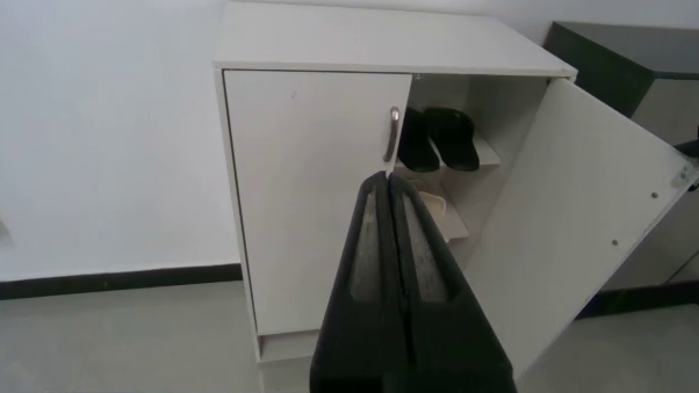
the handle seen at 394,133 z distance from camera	52.0 centimetres
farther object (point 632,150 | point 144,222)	point 144,222
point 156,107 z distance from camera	72.1 centimetres
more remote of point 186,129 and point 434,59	point 186,129
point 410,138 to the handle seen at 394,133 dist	18.3 centimetres
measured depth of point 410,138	69.6 centimetres
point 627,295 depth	116.1 centimetres
